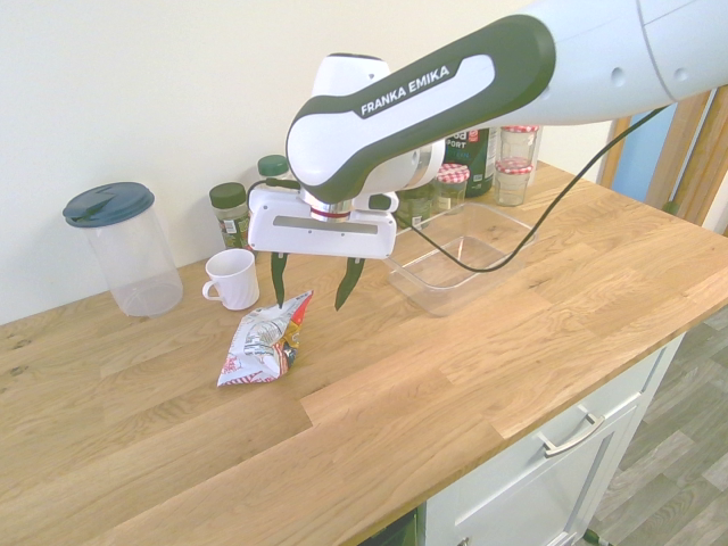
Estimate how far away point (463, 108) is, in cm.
32.5
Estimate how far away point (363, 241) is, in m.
0.622
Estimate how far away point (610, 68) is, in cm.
29.4
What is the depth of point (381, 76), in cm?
48.5
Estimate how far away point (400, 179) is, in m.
0.462
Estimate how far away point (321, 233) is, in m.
0.603
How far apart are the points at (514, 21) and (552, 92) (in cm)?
5.3
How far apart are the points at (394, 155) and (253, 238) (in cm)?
27.3
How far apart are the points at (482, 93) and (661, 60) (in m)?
0.108
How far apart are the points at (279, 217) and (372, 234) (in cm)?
12.8
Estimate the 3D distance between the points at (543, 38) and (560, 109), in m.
0.051
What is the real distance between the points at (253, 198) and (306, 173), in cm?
17.7
